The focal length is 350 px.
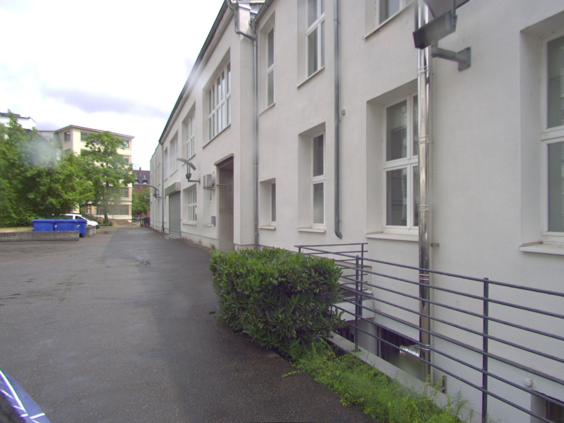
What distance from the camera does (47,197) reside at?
28.3 metres

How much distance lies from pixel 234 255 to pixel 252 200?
77.3 inches

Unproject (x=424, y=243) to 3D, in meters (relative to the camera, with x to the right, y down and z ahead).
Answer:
(2.07, 0.44, 5.05)

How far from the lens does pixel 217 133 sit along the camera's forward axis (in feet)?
46.8

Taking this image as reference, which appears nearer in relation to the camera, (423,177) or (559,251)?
(559,251)

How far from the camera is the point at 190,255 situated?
12555 millimetres

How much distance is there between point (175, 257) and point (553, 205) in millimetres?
10592

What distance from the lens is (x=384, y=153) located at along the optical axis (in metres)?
6.60

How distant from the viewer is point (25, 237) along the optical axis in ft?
64.7

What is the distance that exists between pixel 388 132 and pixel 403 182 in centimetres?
128

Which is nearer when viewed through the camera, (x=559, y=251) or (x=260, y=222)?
(x=559, y=251)

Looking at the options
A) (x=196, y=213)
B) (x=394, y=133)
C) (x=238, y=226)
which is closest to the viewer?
(x=394, y=133)

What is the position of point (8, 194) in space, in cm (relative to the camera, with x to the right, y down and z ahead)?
(-2009, -120, 2623)

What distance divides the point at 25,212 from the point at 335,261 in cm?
2823

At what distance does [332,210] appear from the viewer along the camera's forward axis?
7467mm

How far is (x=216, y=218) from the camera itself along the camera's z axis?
14430mm

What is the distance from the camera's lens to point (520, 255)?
3926mm

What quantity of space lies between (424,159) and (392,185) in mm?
1046

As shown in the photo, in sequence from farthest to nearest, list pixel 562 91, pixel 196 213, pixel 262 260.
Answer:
pixel 196 213 > pixel 262 260 > pixel 562 91

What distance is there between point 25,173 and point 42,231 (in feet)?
30.3

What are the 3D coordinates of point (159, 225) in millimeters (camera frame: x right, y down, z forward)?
(-12292, 1388, 35486)

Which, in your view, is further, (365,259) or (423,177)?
(365,259)

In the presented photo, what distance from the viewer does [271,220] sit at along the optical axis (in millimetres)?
11632
